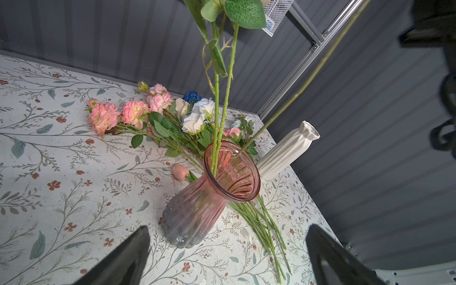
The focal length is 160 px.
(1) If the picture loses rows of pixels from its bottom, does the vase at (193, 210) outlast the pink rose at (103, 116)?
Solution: no
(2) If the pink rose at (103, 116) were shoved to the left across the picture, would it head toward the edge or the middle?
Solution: the edge
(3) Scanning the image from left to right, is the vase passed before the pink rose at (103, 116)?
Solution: no
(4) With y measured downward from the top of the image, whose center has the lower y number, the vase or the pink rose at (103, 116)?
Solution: the pink rose
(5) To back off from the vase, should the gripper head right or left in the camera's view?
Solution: right
